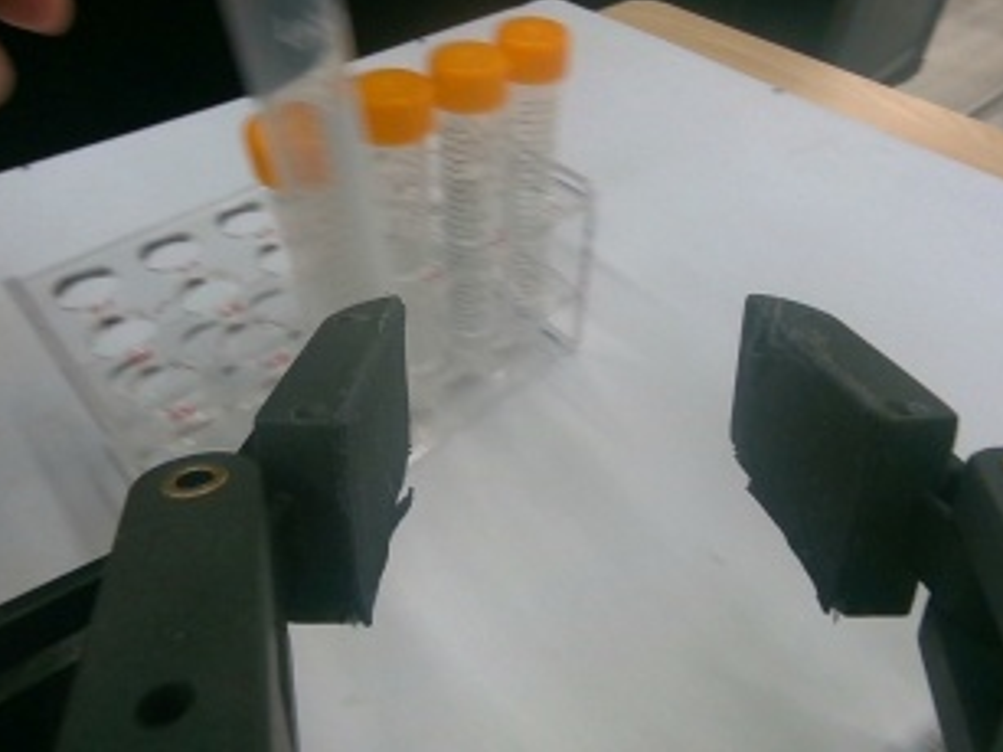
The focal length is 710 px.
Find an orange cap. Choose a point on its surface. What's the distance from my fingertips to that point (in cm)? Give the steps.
Where the fingertips would meet: at (578, 414), depth ~ 11.2 cm
Orange cap: at (468, 60), depth ~ 17.8 cm
Forward = object depth - fingertip depth = 17.8 - 11.2 = 6.6 cm
Right of the fingertips ~ -2.2 cm
Down from the fingertips ~ -8.4 cm
Straight-line distance = sqrt(forward**2 + right**2 + down**2) = sqrt(6.6**2 + (-2.2)**2 + (-8.4)**2) = 10.9 cm
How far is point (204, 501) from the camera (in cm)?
6.7
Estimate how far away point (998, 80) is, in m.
2.03
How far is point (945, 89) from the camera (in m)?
1.97
